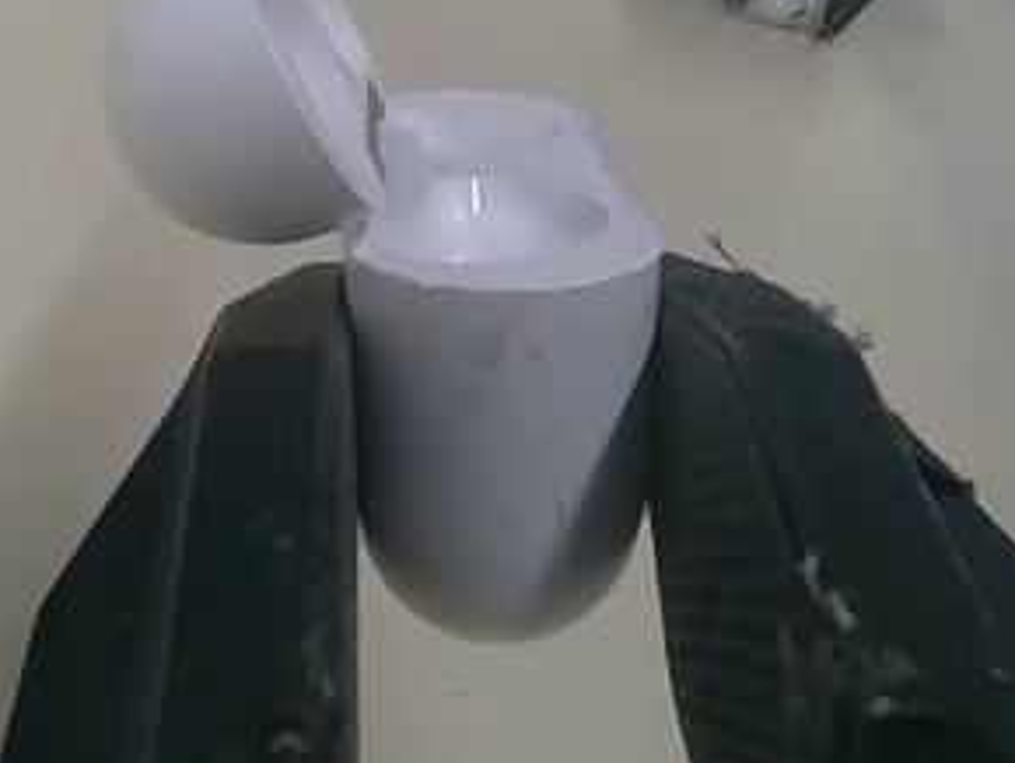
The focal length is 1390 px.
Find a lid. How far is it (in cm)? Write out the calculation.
Pixel: (239, 89)
Edges: (111, 101), (361, 48)
Span in pixels = √((361 − 111)² + (101 − 48)²) = 256 px
Physical span ≈ 1.7 cm
Depth = focal length × physical span / span in pixels = 1390 × 1.7 / 256 = 9.2 cm
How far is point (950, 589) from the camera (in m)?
0.063
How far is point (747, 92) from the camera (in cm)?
30.2
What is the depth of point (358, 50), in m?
0.094
